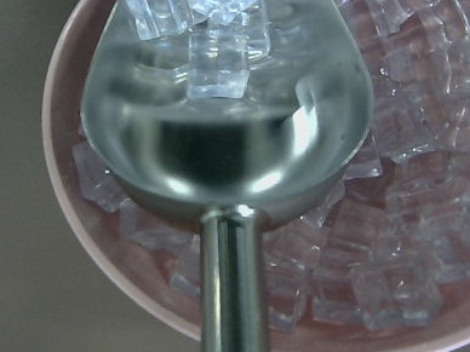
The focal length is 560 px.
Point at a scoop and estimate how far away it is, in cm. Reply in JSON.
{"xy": [231, 168], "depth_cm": 15.3}
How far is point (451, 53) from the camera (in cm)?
24.6
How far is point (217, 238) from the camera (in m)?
0.145
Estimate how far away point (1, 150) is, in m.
0.297
